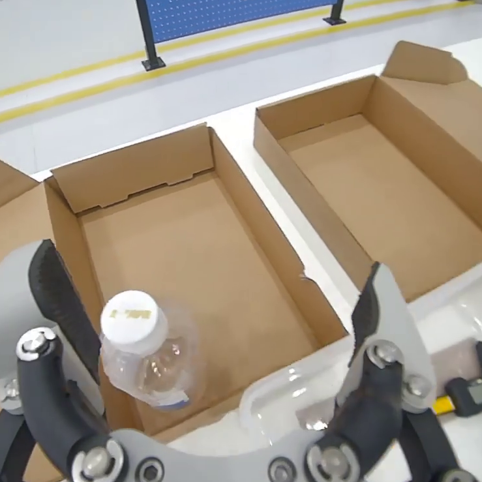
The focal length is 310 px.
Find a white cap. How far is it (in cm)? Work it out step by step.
Position in the image: (134, 323)
Edge pixels: (110, 299), (159, 347)
Span in the image = sqrt((159 - 110)^2 + (347 - 299)^2) = 69 px
True span ≈ 4.1 cm
Depth = focal length * true span / span in the image = 310 * 4.1 / 69 = 18.4 cm
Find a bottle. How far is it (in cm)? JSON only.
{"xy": [152, 359], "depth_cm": 18.7}
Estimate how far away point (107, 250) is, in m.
0.391
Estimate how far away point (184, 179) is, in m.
0.443
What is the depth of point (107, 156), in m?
0.380
